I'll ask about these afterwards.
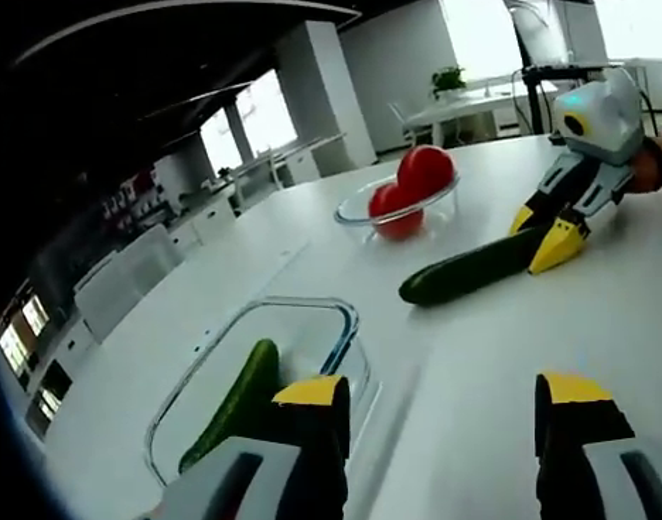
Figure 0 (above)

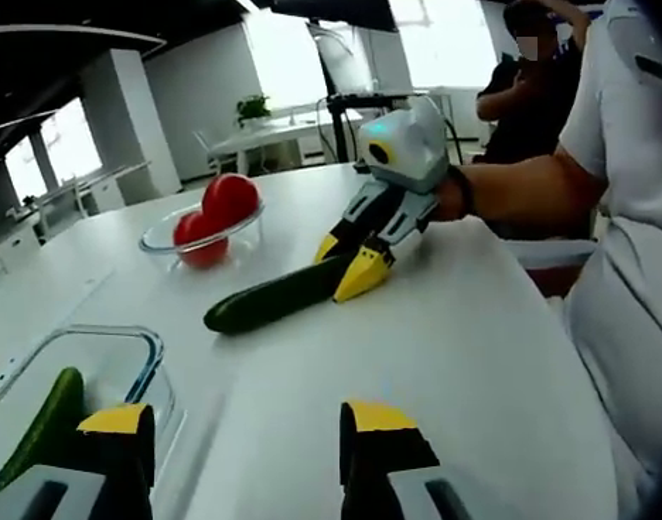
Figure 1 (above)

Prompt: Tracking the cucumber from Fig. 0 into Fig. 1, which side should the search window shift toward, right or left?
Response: left

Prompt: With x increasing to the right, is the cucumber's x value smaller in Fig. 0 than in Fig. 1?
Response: no

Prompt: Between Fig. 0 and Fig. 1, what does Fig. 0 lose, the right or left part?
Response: right

